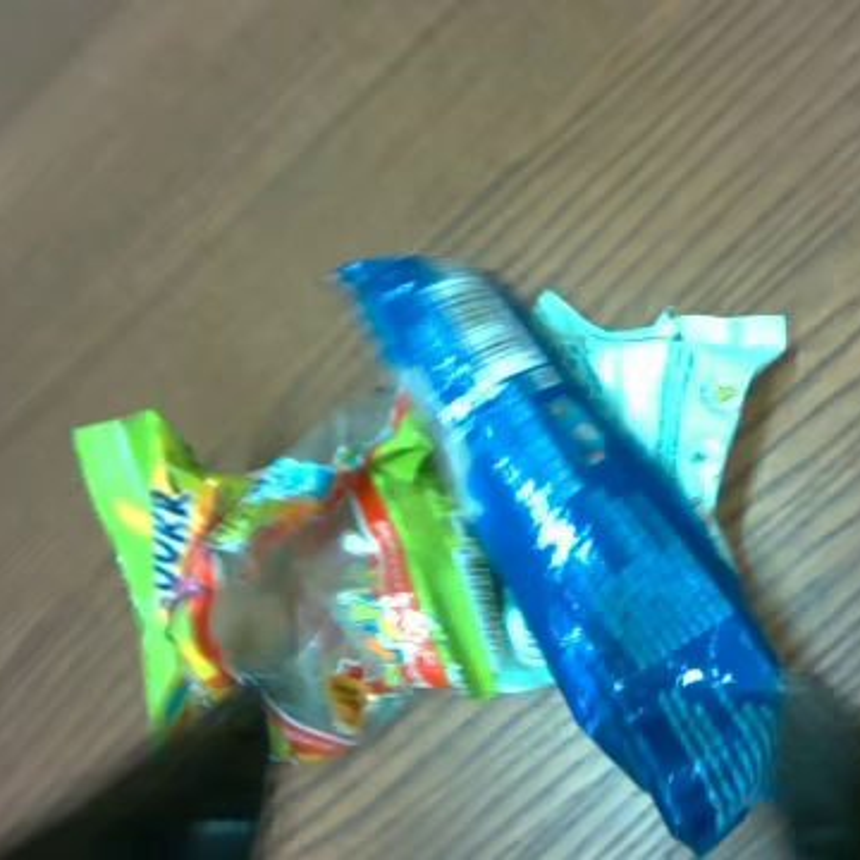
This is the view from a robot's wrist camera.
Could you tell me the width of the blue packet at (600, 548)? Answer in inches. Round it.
about 2 inches

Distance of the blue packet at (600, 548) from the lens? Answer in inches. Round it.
about 8 inches

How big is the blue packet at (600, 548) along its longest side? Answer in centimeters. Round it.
about 17 centimeters

